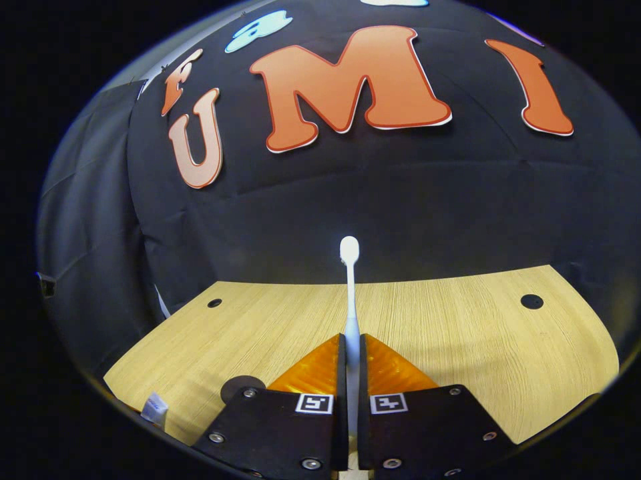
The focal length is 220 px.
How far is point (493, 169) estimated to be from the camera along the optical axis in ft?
0.864

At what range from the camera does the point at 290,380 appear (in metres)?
0.082

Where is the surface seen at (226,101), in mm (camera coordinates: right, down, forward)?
(-232, -361, 362)

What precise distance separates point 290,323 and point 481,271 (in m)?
0.443

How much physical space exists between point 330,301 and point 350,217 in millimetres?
219

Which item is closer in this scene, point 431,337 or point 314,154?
point 431,337

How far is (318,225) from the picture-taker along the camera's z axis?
0.457 meters

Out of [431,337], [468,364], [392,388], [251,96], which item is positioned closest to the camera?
[392,388]

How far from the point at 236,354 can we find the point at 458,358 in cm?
39.6

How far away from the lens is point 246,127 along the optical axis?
385mm

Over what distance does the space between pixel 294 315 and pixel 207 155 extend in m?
0.494

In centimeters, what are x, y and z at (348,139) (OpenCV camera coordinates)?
(4.4, -20.1, 33.7)

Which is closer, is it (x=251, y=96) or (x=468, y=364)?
(x=468, y=364)

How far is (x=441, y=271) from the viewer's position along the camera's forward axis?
1.348 feet

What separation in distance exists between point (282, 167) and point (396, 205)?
24.0cm

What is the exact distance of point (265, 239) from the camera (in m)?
0.534

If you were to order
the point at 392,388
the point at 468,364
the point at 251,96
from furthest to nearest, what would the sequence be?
the point at 251,96 > the point at 468,364 > the point at 392,388

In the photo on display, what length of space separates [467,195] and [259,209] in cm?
44.0

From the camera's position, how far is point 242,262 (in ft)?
2.037

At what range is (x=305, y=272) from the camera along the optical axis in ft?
1.801

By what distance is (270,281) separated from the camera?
0.620m

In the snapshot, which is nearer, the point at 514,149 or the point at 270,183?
the point at 514,149

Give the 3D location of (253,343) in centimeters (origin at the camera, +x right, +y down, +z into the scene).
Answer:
(-14.4, 23.5, 37.9)
